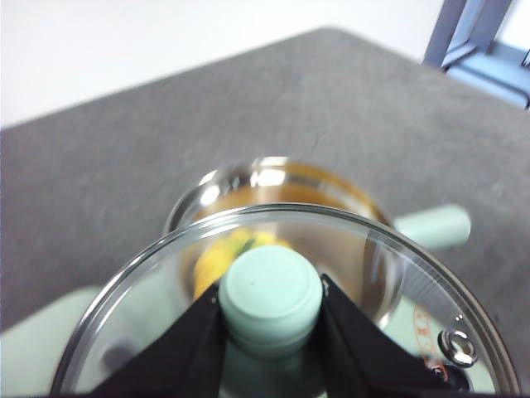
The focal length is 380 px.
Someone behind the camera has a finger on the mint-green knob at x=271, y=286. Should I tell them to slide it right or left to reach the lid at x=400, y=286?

right

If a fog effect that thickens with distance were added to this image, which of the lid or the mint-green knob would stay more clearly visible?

the mint-green knob

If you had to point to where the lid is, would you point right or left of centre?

right

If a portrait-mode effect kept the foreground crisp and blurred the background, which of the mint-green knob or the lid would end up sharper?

the mint-green knob

